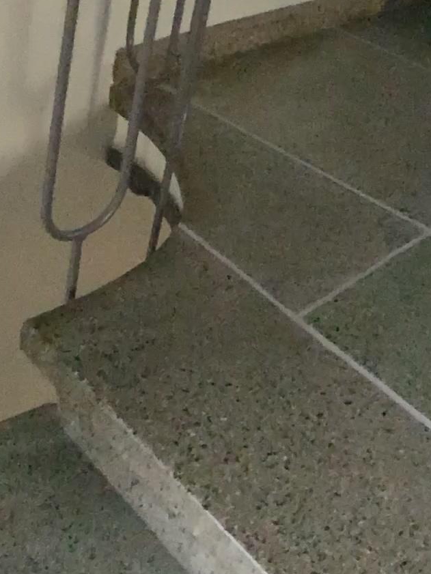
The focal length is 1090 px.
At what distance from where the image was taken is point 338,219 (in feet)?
6.11

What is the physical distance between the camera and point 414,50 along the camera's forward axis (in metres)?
2.66

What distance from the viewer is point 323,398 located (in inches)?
57.4

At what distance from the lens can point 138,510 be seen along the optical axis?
1.43 metres

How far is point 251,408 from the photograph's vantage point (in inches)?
55.8

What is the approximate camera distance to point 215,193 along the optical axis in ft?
6.11

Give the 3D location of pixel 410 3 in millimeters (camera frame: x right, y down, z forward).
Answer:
(534, -776, 2920)

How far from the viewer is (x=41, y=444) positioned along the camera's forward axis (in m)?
1.53

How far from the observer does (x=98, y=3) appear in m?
2.00

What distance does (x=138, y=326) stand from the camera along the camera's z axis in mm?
1513

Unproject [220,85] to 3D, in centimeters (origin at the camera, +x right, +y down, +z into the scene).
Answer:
(1, -42, 224)
